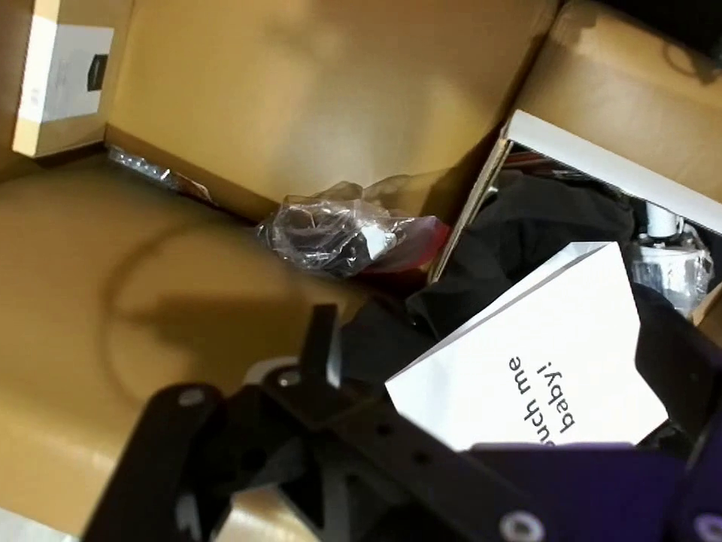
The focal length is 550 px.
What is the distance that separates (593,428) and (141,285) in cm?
55.2

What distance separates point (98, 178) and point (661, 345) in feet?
2.78

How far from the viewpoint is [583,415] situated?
22.53 inches

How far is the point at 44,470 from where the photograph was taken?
1.836 feet

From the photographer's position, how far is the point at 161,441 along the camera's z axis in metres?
0.10

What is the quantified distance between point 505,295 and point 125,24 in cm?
67.0

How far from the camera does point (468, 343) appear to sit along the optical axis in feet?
1.69

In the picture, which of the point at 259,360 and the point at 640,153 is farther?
the point at 640,153

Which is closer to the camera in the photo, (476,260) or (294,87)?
(476,260)

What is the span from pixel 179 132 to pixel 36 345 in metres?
0.39

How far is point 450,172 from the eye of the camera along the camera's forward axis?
0.83 meters

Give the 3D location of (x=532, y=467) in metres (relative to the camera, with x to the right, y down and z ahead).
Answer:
(0.029, 0.033, 0.090)

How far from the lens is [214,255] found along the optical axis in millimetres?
784

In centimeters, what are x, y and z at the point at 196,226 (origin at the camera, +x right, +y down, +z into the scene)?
(-24.0, -6.6, 82.4)

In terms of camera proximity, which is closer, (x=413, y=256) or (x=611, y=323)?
(x=611, y=323)

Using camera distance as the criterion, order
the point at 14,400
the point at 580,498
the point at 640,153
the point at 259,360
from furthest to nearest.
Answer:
the point at 640,153
the point at 259,360
the point at 14,400
the point at 580,498

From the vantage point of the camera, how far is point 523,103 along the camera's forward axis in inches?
30.73

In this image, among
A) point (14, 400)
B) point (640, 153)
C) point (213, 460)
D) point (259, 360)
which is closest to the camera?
point (213, 460)

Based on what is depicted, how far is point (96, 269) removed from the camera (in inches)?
27.18

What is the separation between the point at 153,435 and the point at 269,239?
753 millimetres

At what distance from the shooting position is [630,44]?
73.8cm

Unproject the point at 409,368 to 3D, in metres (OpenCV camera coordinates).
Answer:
(0.044, 0.087, 0.493)

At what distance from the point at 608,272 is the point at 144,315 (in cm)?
52.7
